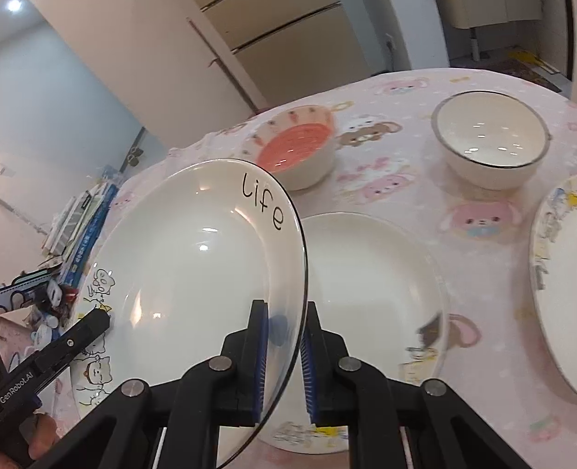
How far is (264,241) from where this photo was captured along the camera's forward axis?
0.156 meters

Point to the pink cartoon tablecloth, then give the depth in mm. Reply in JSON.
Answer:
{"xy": [487, 228], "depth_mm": 213}

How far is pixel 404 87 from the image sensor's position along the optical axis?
374 millimetres

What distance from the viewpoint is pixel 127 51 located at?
1286mm

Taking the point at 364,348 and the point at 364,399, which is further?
the point at 364,348

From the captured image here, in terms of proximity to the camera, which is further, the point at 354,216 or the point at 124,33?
the point at 124,33

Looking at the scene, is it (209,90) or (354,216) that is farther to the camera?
(209,90)

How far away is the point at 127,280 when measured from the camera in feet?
0.656

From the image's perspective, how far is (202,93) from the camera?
5.310 feet

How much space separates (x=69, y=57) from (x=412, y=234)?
4.078 meters

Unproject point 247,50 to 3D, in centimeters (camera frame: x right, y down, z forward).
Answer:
(-16.8, -79.4, 103.3)

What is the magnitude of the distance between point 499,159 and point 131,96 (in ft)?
6.657

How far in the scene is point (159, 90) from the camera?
155.0 centimetres

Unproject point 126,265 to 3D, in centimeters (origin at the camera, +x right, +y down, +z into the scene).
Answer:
(-13.0, 2.5, 20.1)

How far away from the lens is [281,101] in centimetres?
126.8

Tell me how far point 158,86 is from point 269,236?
187.5cm

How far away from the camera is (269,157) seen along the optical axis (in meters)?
0.361

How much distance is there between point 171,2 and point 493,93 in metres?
1.697
